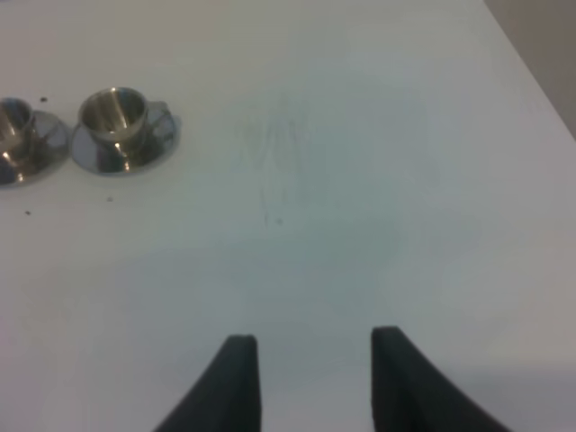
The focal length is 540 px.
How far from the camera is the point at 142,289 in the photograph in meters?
0.399

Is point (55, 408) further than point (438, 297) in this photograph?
No

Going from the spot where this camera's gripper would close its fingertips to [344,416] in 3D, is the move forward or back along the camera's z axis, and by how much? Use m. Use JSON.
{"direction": "forward", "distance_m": 0.216}

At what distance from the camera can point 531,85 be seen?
0.523 m

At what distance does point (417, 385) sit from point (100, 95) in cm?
45.8

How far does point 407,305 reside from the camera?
1.248 ft

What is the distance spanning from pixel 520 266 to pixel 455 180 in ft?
0.298

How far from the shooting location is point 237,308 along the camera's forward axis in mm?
385

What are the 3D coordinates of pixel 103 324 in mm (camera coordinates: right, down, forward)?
(-128, 73, 383)

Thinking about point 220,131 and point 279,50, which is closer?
point 220,131

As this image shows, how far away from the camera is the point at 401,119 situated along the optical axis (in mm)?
499

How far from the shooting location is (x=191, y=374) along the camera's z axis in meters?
0.357

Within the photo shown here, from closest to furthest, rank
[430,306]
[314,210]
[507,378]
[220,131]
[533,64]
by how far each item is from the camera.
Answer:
[507,378], [430,306], [314,210], [220,131], [533,64]

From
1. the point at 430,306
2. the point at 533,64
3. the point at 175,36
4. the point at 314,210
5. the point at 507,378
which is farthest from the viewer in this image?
the point at 175,36

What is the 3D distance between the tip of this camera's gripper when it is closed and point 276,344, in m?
0.253

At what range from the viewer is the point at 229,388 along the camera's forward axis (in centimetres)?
9.2

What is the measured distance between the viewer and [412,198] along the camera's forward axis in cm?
44.0

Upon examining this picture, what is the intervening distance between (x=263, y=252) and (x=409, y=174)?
14.4 cm

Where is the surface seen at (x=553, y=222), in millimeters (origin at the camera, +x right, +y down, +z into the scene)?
(205, 2, 420)

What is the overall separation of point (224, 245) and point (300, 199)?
7.4 cm

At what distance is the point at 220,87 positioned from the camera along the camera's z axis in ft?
1.775

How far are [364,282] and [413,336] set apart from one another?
2.03 inches

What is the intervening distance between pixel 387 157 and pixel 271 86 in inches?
5.74

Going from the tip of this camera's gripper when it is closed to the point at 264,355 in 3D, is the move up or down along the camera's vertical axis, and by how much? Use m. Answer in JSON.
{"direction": "down", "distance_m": 0.060}

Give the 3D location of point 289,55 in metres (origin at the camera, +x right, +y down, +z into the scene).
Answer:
(0.003, -0.172, 0.570)

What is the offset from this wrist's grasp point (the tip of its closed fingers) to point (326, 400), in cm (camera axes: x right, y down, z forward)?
(2.1, 8.3, 22.3)
